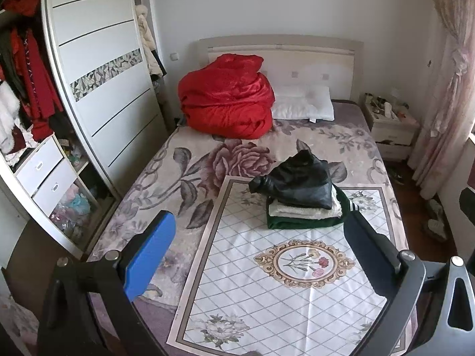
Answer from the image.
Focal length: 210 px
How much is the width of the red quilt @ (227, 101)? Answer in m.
Just about 0.728 metres.
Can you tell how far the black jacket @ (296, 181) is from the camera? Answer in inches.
It's roughly 33.1 inches from the lens.
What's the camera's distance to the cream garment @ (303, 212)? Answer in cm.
The camera is 79.4 centimetres from the cream garment @ (303, 212).
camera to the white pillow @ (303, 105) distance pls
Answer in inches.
61.6 inches.
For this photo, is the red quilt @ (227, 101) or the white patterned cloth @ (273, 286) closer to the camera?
The white patterned cloth sits closer.
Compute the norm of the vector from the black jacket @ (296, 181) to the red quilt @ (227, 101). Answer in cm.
About 72.7 centimetres.
